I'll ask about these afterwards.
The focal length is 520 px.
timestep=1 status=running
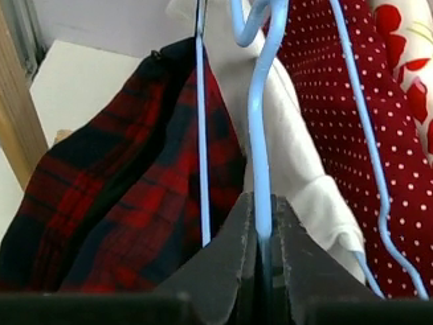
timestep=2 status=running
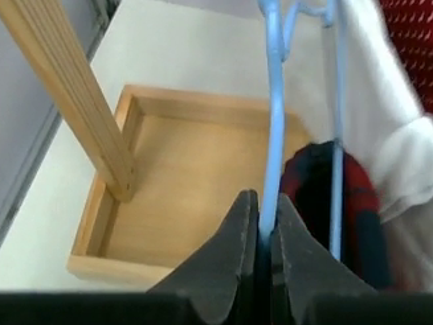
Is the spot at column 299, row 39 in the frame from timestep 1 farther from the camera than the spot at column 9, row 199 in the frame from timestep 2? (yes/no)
No
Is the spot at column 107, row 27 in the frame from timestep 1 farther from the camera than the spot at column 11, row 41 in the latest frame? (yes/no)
Yes
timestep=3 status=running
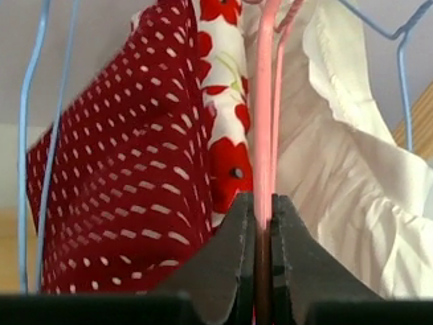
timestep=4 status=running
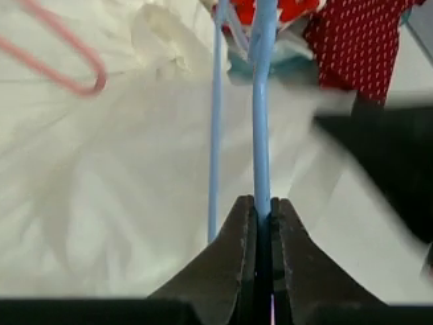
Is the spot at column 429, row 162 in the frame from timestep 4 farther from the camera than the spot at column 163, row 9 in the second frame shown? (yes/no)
No
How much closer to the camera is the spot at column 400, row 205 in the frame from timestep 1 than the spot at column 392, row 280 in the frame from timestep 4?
314 millimeters
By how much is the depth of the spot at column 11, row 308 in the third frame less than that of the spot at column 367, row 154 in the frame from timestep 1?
330 millimeters
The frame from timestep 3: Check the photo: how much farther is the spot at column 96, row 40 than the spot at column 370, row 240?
314 millimeters
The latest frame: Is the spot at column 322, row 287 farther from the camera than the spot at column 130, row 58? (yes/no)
No
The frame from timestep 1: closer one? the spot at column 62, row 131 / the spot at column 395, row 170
The spot at column 395, row 170
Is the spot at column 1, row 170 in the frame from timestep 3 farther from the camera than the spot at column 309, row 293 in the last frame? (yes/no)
Yes
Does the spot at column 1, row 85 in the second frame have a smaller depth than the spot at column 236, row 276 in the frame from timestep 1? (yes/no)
No
